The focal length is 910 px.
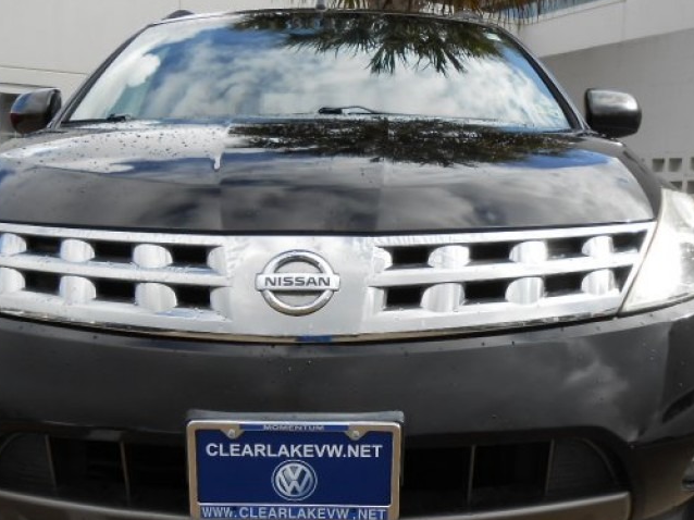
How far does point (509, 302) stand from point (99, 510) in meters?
0.77

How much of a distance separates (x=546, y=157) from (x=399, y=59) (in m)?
0.97

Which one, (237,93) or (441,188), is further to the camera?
(237,93)

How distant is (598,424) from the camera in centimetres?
151

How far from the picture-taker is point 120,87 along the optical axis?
275 cm

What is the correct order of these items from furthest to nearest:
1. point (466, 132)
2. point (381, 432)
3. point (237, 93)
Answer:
point (237, 93)
point (466, 132)
point (381, 432)

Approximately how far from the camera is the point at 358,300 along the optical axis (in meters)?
1.50

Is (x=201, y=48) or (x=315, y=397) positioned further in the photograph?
(x=201, y=48)

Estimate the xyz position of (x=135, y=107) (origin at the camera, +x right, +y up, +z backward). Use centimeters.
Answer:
(-60, 43, -260)

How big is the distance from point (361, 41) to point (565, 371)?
5.17 ft

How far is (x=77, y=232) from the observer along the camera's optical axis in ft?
5.23

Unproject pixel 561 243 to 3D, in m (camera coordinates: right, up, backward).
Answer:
(0.38, 0.03, -1.63)

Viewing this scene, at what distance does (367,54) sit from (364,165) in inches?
42.8

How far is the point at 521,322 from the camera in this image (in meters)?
1.53

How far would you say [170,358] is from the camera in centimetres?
147

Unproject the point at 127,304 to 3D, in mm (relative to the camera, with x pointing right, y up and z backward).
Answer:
(-371, -75, -1527)

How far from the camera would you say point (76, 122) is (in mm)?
2540

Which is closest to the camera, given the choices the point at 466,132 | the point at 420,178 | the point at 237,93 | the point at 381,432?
the point at 381,432

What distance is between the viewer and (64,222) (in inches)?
63.5

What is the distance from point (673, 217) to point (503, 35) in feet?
4.70

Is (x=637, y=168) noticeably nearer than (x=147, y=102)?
Yes

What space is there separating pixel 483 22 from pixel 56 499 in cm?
232

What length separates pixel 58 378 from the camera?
1.48 metres
